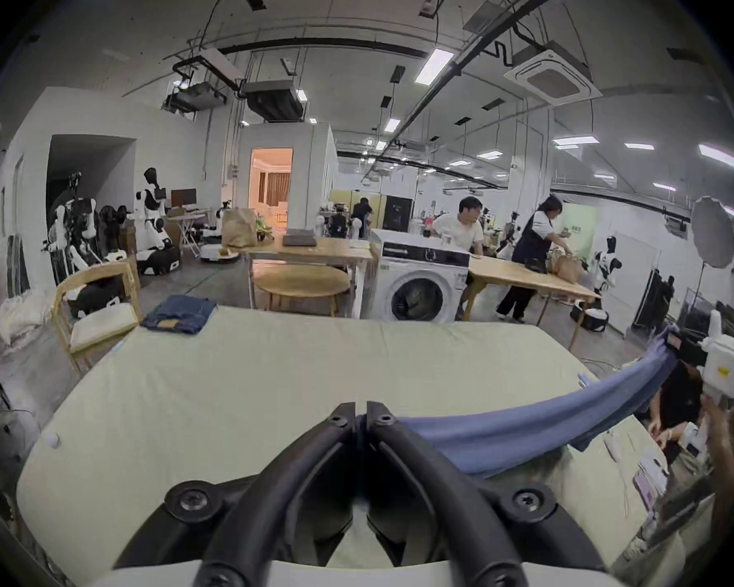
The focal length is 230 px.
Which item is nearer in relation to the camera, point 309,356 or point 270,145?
point 309,356

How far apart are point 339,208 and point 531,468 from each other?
2720 millimetres

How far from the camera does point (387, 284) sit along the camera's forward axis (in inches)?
55.06

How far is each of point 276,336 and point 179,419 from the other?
442mm

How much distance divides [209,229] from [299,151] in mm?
3370

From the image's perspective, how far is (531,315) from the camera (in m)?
2.910

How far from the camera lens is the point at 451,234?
225.6cm

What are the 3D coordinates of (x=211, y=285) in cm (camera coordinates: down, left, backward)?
(-11.1, 186.8, -241.9)

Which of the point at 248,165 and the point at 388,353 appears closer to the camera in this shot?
the point at 388,353

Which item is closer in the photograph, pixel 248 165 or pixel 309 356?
pixel 309 356

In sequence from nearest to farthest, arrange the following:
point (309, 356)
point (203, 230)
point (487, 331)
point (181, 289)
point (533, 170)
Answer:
point (309, 356) → point (487, 331) → point (181, 289) → point (203, 230) → point (533, 170)

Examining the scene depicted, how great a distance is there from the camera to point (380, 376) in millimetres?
658

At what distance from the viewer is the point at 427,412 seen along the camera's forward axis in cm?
53.9

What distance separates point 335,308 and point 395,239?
68.8 cm

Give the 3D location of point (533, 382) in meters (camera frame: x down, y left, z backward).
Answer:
(0.317, -0.609, -0.673)

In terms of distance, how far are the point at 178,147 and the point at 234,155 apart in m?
1.557

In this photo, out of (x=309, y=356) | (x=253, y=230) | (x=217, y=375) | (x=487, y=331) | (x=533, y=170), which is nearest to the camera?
(x=217, y=375)

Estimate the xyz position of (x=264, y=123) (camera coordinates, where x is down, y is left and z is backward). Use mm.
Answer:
(-4423, 2569, -4632)

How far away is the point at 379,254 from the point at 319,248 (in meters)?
0.387

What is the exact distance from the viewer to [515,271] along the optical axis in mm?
1682

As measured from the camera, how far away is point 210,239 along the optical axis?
3098mm

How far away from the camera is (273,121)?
4654 millimetres

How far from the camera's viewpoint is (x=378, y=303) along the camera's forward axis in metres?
1.449
